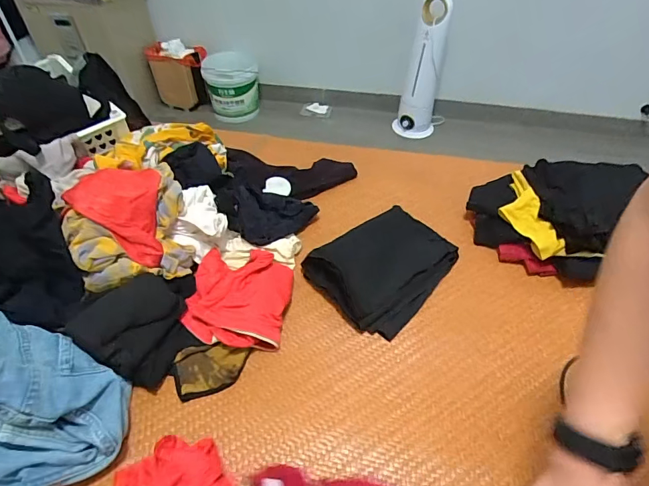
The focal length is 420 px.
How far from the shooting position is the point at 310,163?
0.909 m

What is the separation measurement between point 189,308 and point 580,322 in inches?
24.76

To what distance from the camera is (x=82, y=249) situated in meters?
0.619

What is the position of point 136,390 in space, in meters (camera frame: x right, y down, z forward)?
(-0.270, 0.213, 0.601)

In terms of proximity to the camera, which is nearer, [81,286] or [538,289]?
[81,286]

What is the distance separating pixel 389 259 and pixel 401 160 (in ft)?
1.105

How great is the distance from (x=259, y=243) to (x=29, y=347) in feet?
1.206

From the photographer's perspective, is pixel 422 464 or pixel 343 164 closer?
pixel 422 464

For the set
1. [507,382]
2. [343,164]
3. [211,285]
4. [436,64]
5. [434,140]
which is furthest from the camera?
[434,140]

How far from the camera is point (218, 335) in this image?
2.100 ft

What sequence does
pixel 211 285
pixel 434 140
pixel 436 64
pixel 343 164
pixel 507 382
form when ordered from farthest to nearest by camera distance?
1. pixel 434 140
2. pixel 436 64
3. pixel 343 164
4. pixel 211 285
5. pixel 507 382

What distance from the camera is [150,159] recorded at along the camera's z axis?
2.529ft

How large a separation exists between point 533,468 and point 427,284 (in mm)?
299

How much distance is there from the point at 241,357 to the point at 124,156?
42.2cm

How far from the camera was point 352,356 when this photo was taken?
64.0 centimetres

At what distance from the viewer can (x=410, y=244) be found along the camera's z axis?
2.441ft

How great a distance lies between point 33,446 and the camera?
0.486 meters

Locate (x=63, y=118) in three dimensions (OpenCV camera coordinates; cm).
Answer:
(-49.1, -23.4, 78.4)

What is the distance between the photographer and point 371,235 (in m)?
0.744

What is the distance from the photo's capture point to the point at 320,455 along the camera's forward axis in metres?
0.543

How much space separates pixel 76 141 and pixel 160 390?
19.77 inches

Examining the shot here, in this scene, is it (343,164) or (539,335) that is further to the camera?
(343,164)

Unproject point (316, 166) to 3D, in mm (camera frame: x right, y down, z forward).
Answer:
(-17, -167, 911)
